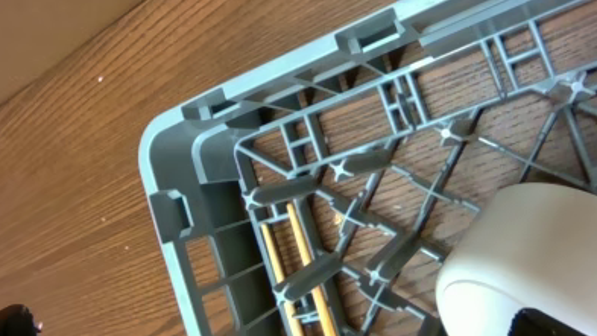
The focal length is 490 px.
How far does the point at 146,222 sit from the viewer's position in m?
0.42

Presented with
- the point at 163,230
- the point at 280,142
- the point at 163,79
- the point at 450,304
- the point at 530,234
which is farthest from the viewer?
the point at 163,79

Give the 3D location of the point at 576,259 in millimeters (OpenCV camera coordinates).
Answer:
(101, 33, 185)

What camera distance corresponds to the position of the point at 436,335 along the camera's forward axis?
11.67 inches

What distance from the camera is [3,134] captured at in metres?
0.49

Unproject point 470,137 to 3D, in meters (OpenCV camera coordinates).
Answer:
(0.101, -0.018, 0.298)

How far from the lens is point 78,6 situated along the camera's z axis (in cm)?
37.2

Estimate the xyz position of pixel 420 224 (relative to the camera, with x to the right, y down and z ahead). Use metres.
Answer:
(0.076, 0.035, 0.315)

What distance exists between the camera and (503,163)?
11.53 inches

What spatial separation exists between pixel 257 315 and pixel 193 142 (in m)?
0.12

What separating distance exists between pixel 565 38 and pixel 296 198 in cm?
18.4

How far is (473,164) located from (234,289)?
0.543ft

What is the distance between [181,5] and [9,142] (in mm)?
248

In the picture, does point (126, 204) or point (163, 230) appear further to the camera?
point (126, 204)

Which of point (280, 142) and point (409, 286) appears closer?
point (409, 286)

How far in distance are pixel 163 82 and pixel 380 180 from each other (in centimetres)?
19.7

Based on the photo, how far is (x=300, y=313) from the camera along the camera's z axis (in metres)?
0.34

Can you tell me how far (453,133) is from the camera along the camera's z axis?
11.86 inches

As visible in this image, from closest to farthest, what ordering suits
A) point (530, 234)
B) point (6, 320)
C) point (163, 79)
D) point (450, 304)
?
point (6, 320) → point (530, 234) → point (450, 304) → point (163, 79)

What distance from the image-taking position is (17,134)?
0.48 m

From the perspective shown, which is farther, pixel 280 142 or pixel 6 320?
pixel 280 142

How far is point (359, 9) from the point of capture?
1.075 feet

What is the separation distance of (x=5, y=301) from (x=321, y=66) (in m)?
0.45
